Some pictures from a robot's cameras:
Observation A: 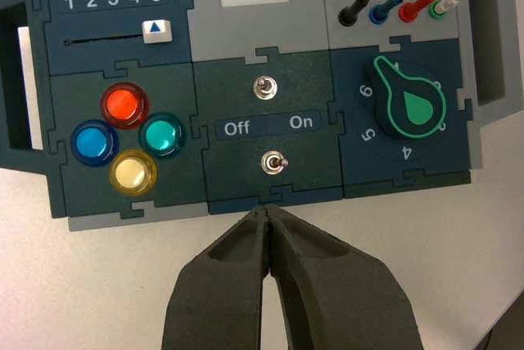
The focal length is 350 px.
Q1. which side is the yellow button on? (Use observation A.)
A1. left

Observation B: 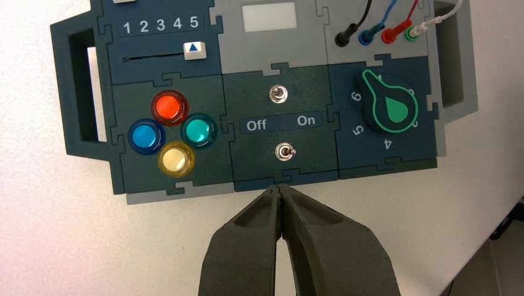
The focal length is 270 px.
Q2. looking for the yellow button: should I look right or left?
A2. left

